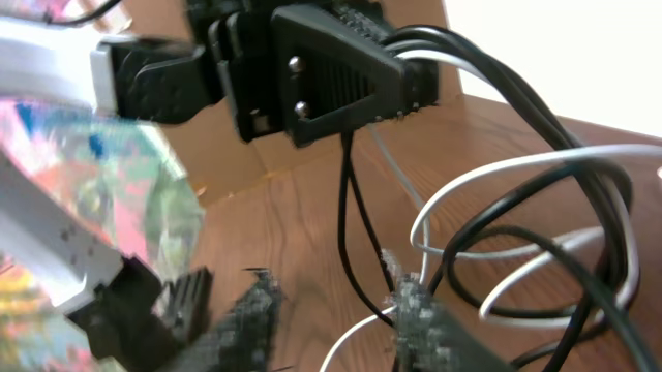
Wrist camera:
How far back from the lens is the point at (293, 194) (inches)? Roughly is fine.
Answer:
31
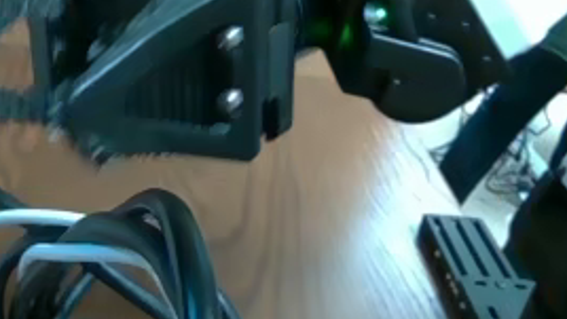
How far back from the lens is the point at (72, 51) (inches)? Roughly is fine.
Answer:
10
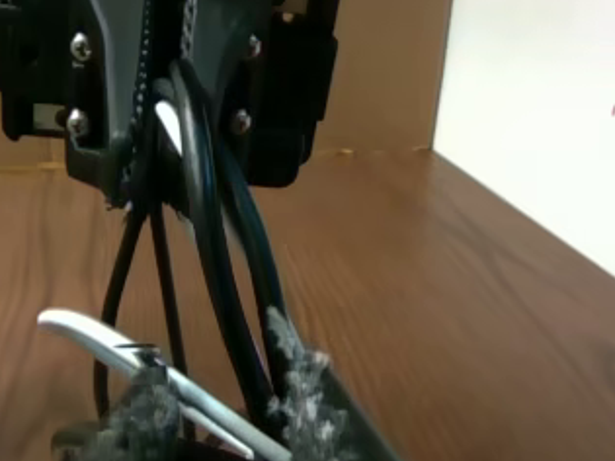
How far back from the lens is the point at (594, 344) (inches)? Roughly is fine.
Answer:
24
